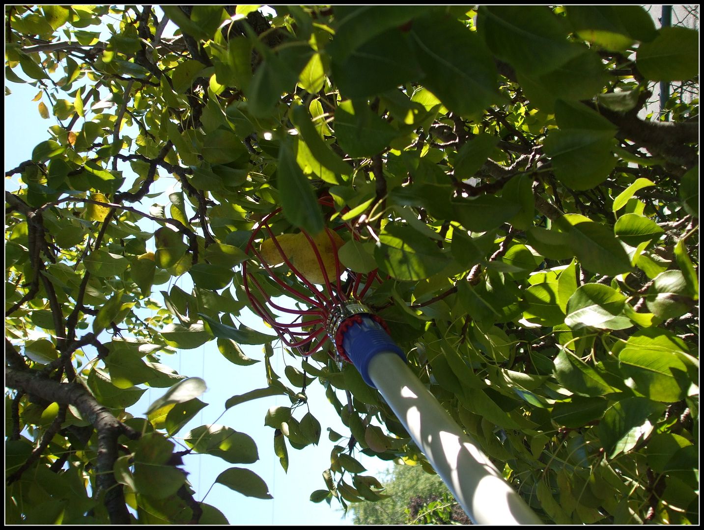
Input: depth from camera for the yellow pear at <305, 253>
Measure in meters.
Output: Approx. 0.497 m.
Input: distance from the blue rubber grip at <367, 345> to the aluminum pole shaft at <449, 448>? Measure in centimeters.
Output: Approx. 10.2 cm.
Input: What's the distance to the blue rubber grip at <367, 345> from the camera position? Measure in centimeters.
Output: Approx. 42.6 cm.
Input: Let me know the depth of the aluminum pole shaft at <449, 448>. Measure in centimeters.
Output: Approx. 35.1 cm.
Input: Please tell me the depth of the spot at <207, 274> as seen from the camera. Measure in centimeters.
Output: Approx. 48.3 cm.
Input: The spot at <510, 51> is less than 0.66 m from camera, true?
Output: Yes.
